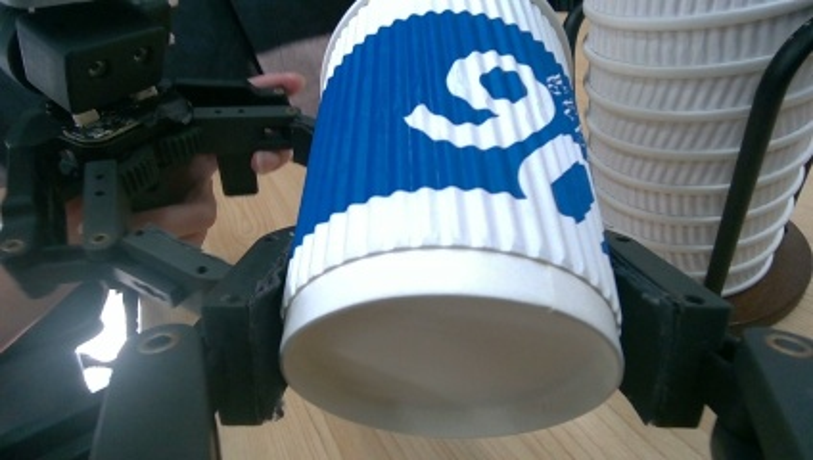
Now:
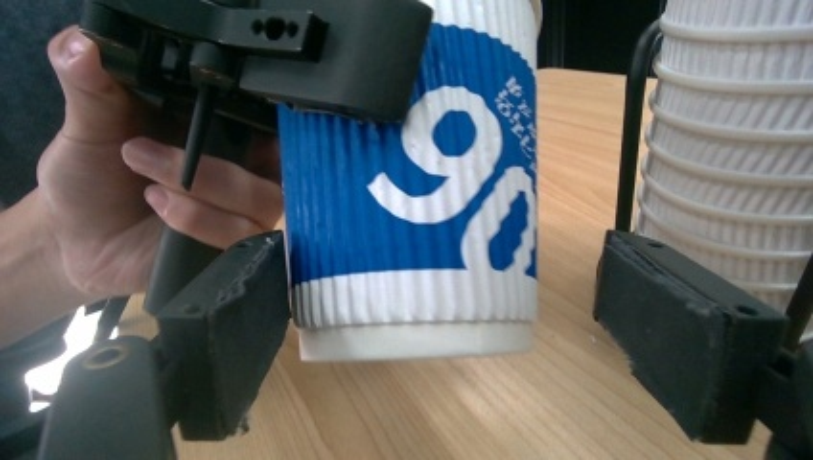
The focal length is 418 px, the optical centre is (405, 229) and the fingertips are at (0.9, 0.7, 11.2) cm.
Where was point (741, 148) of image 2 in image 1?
[652, 127]
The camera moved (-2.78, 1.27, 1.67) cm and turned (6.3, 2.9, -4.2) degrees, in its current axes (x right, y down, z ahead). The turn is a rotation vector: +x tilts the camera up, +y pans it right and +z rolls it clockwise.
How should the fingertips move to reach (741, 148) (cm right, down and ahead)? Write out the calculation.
Same point in image 1: (652, 127)
Lens distortion: small
Corrected for the turn = (652, 127) rotated by (-6.3, -2.9, 4.2) degrees = (625, 193)
Shift in x = 625 − 741 = -116 px
Pixels from centre = 625 − 405 = 220 px
Depth = (focal length × move right − pixels from centre × move ahead) / shift = (418 × (-2.78) − 220 × 1.67) / (-116) = (-1162.04 − 367.4) / (-116) = -1529.44 / (-116) = 13.2 cm
Right of the camera = (x − centre x) × depth / focal length = (741 − 405) × 13.2 / 418 = 10.6 cm
Down from the camera = (y − centre y) × depth / focal length = (148 − 229) × 13.2 / 418 = -2.6 cm
From the fingertips = (right, down, depth) − fingertips = (10.6, -2.6, 13.2) − (0.9, 0.7, 11.2) = (9.7, -3.3, 2.0) cm
Between the fingers? no
